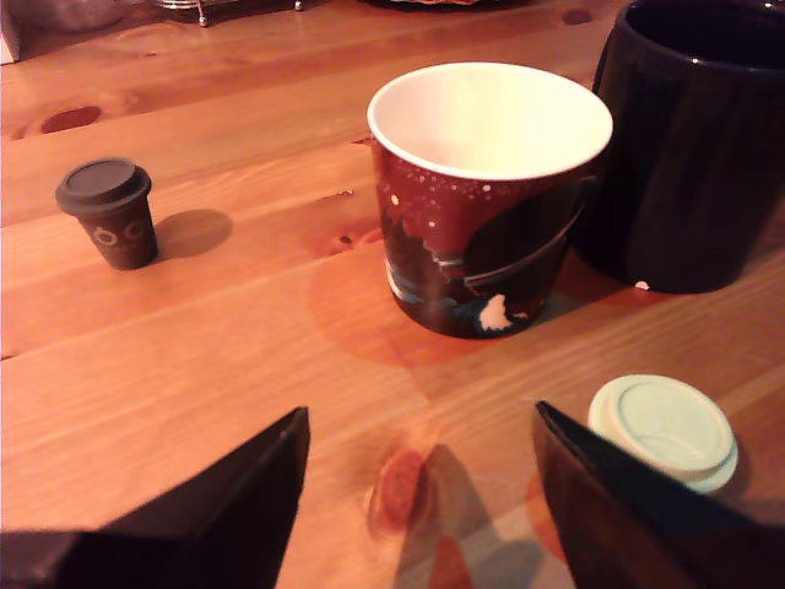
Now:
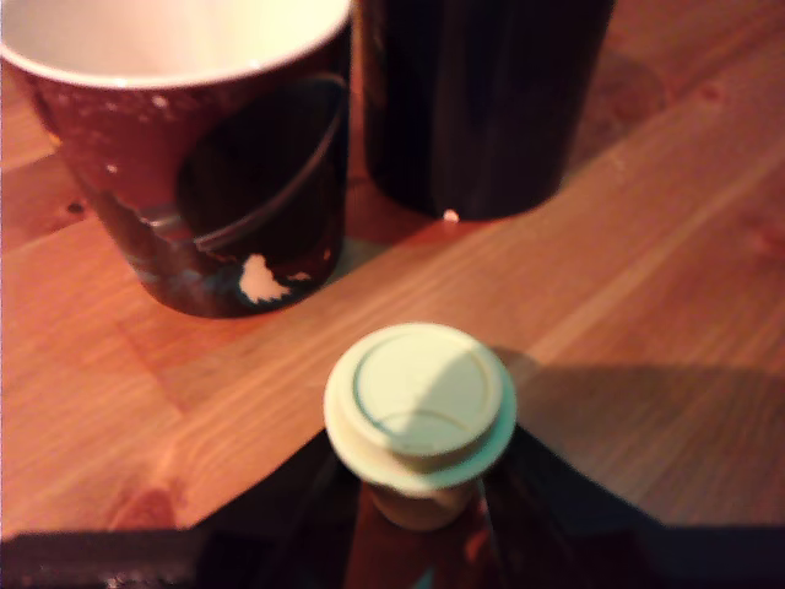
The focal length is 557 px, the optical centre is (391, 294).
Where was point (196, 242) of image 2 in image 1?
[465, 279]
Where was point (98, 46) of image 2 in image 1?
[407, 132]
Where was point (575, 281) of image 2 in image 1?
[752, 357]
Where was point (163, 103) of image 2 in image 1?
[488, 189]
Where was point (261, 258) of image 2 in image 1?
[503, 297]
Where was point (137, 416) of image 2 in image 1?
[398, 397]
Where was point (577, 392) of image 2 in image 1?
[748, 447]
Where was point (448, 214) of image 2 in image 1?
[640, 284]
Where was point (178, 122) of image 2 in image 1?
[492, 201]
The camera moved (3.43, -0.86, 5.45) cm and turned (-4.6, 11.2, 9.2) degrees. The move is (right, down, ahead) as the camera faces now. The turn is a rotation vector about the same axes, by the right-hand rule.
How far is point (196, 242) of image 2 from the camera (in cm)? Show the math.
Match in image 1: (465, 279)
Lens distortion: small
Corrected for the turn = (465, 279) rotated by (4.6, -11.2, -9.2) degrees = (349, 231)
Shift in x = 349 − 196 = 153 px
Pixels from centre = 349 − 391 = -42 px
Depth = (focal length × move right − pixels from centre × move ahead) ÷ shift = (557 × 3.43 − (-42) × 5.45) ÷ 153 = (1910.51 − (-228.9)) ÷ 153 = 2139.41 ÷ 153 = 14.0 cm
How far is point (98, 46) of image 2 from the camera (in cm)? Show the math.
Match in image 1: (407, 132)
Lens distortion: small
Corrected for the turn = (407, 132) rotated by (4.6, -11.2, -9.2) degrees = (265, 87)
Shift in x = 265 − 98 = 167 px
Pixels from centre = 265 − 391 = -126 px
Depth = (focal length × move right − pixels from centre × move ahead) ÷ shift = (557 × 3.43 − (-126) × 5.45) ÷ 167 = (1910.51 − (-686.7)) ÷ 167 = 2597.21 ÷ 167 = 15.6 cm
